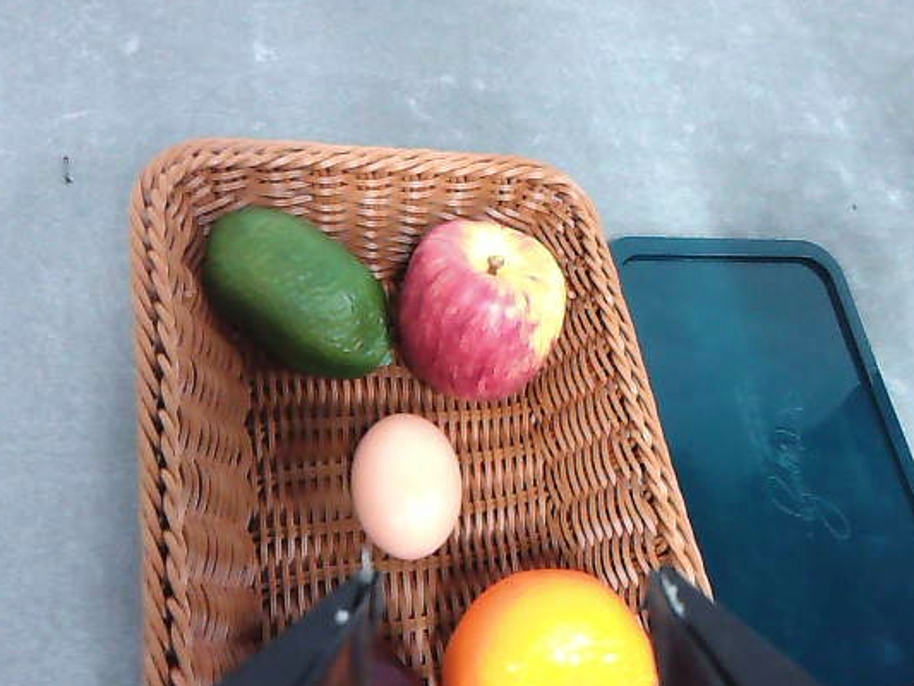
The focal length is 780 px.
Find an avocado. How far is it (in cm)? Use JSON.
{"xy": [282, 278], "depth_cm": 30.0}
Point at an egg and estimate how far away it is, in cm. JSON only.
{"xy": [407, 482], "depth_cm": 29.7}
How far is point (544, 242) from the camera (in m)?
0.376
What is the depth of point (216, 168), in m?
0.317
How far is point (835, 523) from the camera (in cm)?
40.9
